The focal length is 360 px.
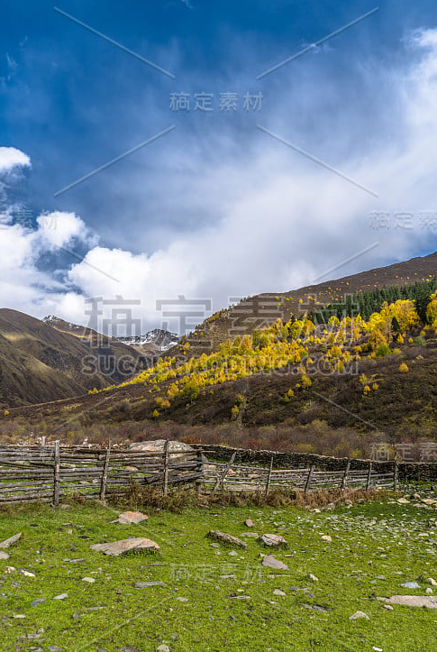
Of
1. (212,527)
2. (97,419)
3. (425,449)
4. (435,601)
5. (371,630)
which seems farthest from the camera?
(97,419)

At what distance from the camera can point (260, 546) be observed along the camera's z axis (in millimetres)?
7462

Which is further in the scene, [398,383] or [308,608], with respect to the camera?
[398,383]

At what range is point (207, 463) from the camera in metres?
12.5

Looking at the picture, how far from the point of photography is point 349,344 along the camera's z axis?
7284cm

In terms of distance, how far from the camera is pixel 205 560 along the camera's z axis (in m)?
6.30

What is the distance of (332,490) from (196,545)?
8652mm

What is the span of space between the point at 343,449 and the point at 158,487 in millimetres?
18539

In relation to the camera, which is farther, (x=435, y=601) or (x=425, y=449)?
(x=425, y=449)

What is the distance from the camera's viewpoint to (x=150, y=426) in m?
46.0

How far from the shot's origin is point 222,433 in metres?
35.4

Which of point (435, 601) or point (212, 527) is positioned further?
point (212, 527)

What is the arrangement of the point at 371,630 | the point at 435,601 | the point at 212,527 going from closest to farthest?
the point at 371,630 → the point at 435,601 → the point at 212,527

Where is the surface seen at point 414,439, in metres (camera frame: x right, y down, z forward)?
(14.57, 8.56, 26.31)

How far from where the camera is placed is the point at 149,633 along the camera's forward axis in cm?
378

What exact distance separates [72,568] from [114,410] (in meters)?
60.7

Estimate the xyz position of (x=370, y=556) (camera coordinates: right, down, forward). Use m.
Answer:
(3.17, 4.83, 7.27)

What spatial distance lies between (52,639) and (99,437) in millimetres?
36629

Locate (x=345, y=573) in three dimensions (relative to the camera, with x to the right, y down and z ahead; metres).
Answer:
(2.28, 4.45, 6.25)

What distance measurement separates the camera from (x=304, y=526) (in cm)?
955

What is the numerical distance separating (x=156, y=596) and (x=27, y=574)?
1.89m

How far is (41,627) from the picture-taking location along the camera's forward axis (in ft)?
12.1

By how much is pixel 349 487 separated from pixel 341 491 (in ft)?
4.01
